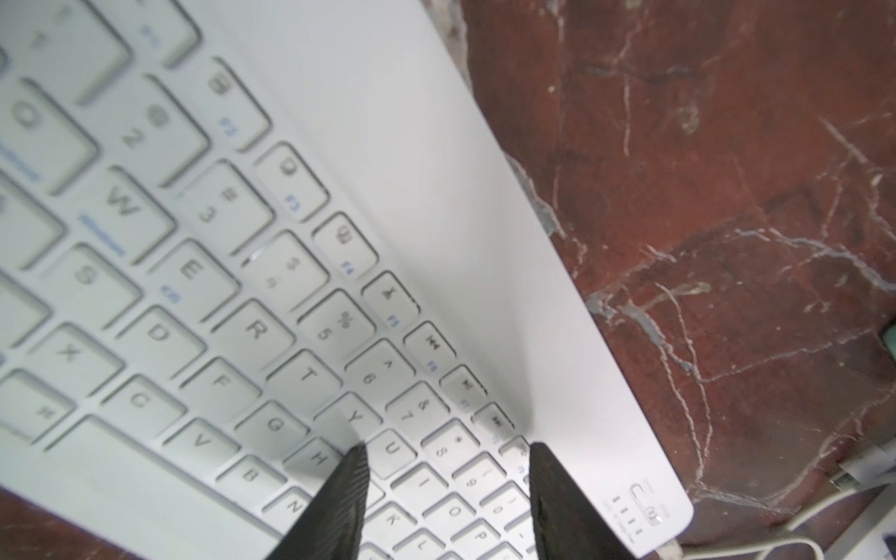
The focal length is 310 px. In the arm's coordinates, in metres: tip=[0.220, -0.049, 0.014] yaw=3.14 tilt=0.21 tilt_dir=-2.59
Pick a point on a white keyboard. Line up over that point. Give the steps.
White keyboard: pixel (219, 333)
Going straight down, the gripper lands at: (445, 449)
Error right in the picture ≈ -0.055 m
Error up in the picture ≈ 0.043 m
Picture right, in the arm's axes = (cos(yaw), sin(yaw)) = (cos(3.14), sin(3.14)) = (-1.000, 0.002)
Picture up, in the arm's axes = (-sin(yaw), cos(yaw)) = (-0.002, -1.000)
Move = error right · picture right + error up · picture up = -0.055 · (-1.000, 0.002) + 0.043 · (-0.002, -1.000) = (0.055, -0.043) m
New position = tip + move = (0.220, -0.049) + (0.055, -0.043) = (0.275, -0.092) m
Distance to move = √(0.055² + (-0.043)²) = 0.070 m
Lined up to begin with (within 0.02 m)? 0.070 ≥ 0.02, so no
